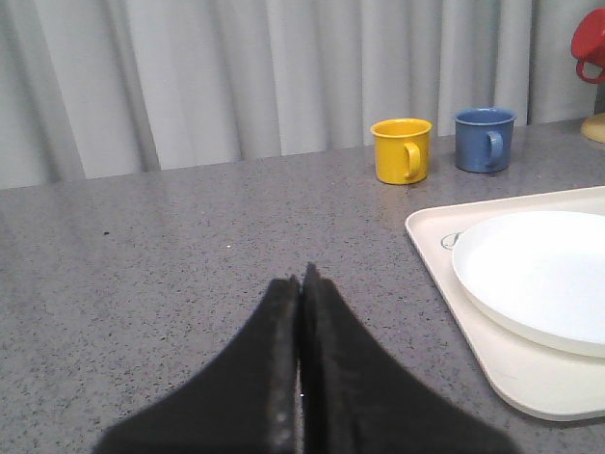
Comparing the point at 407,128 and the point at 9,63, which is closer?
the point at 407,128

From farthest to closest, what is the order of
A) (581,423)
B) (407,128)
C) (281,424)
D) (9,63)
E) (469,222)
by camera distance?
(9,63) → (407,128) → (469,222) → (581,423) → (281,424)

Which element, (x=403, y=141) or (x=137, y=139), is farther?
(x=137, y=139)

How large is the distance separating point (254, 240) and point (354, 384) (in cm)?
44.2

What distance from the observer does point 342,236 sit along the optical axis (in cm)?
49.8

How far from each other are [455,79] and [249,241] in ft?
1.41

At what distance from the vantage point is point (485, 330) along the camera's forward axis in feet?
1.14

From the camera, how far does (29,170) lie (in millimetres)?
736

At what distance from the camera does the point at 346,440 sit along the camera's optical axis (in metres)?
0.06

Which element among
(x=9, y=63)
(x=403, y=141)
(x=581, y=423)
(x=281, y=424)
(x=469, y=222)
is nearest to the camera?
(x=281, y=424)

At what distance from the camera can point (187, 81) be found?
0.69 metres

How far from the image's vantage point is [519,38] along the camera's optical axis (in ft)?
2.28

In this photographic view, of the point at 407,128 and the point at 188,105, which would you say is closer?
the point at 407,128

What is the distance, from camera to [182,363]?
0.35m

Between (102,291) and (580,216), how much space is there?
1.476ft

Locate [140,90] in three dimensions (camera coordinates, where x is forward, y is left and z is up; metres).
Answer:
(0.711, 0.246, 0.207)

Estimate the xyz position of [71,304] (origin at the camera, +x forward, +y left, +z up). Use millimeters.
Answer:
(441, 212, -70)

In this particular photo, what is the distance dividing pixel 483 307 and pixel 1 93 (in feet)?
2.30

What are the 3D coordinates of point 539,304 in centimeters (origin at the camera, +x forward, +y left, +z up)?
(36.6, -18.0, -5.9)

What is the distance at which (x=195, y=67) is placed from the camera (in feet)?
2.24

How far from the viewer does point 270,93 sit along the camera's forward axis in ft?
2.37

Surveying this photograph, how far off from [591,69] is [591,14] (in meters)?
0.07

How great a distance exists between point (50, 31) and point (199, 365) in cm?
54.2
